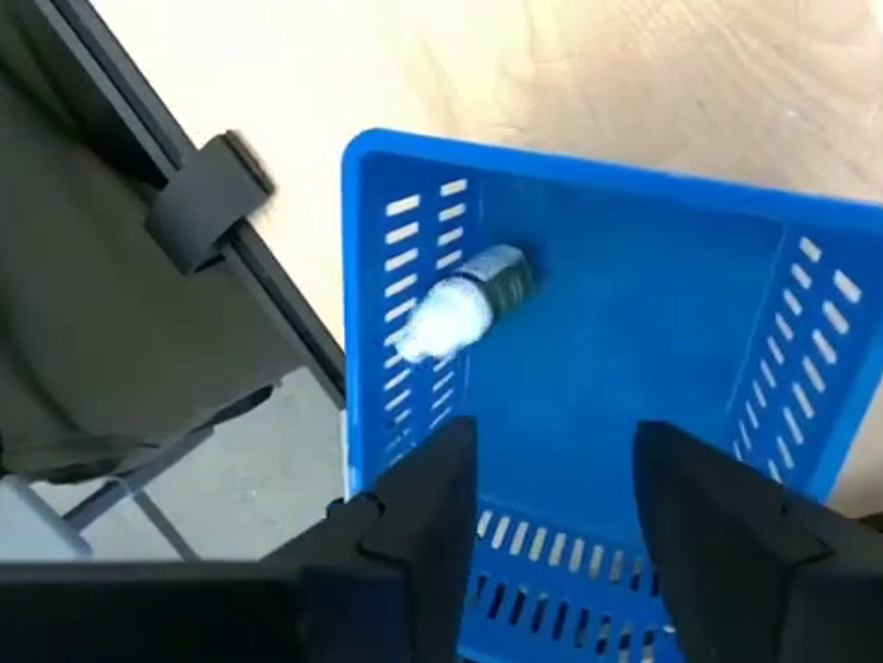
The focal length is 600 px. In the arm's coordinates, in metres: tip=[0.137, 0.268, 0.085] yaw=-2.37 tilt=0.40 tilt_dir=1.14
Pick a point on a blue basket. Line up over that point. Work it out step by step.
Blue basket: pixel (641, 315)
Going straight down, the gripper lands at: (636, 270)
Error right in the image: about 0.003 m
Error up in the image: about -0.016 m
Image right, in the arm's axes = (cos(yaw), sin(yaw)) = (cos(-2.37), sin(-2.37)) = (-0.717, -0.697)
Image up, in the arm's axes = (-sin(yaw), cos(yaw)) = (0.697, -0.717)
Move = error right * image right + error up * image up = 0.003 * (-0.717, -0.697) + (-0.016) * (0.697, -0.717) = (-0.013, 0.009) m
Goal = tip + move = (0.137, 0.268) + (-0.013, 0.009) = (0.124, 0.277) m
Length of the move = sqrt((-0.013)^2 + 0.009^2) = 0.016 m
Lined up before the move (within 0.02 m)? 0.016 < 0.02, so yes
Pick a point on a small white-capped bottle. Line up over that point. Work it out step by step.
Small white-capped bottle: pixel (465, 306)
Going straight down, the gripper lands at: (636, 270)
Error right in the image: about -0.037 m
Error up in the image: about -0.001 m
Image right, in the arm's axes = (cos(yaw), sin(yaw)) = (cos(-2.37), sin(-2.37)) = (-0.717, -0.697)
Image up, in the arm's axes = (-sin(yaw), cos(yaw)) = (0.697, -0.717)
Move = error right * image right + error up * image up = -0.037 * (-0.717, -0.697) + (-0.001) * (0.697, -0.717) = (0.026, 0.027) m
Goal = tip + move = (0.137, 0.268) + (0.026, 0.027) = (0.163, 0.295) m
Length of the move = sqrt(0.026^2 + 0.027^2) = 0.037 m
Lined up before the move (within 0.02 m)? 0.037 >= 0.02, so no
